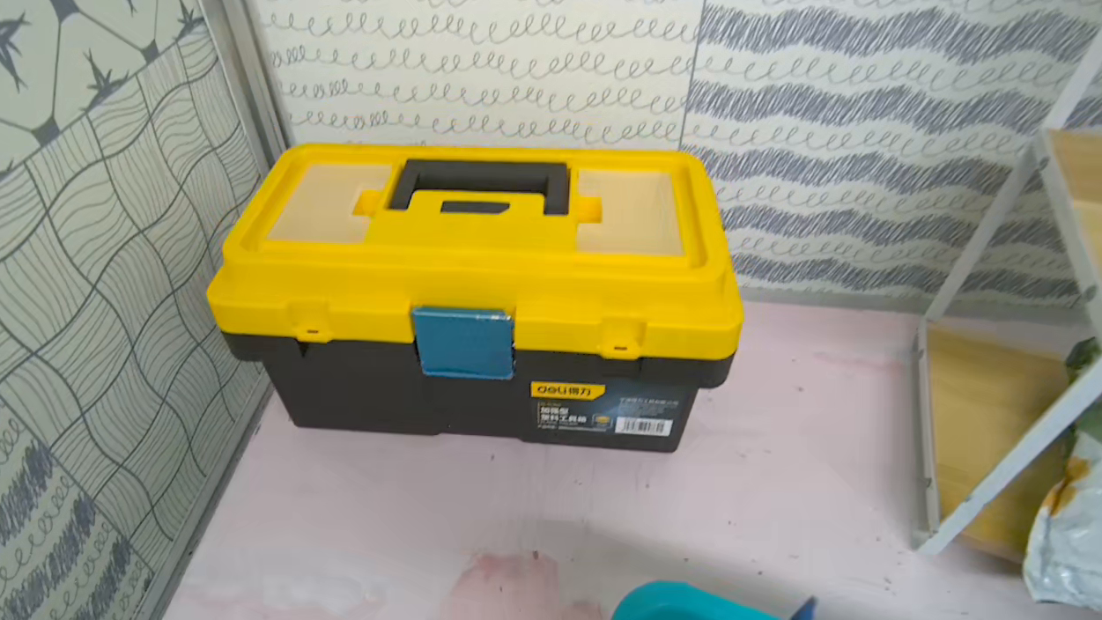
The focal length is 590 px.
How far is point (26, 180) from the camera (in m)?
0.348
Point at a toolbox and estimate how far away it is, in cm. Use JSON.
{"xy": [443, 290], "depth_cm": 38.1}
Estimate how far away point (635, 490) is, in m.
0.466
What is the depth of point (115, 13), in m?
0.407
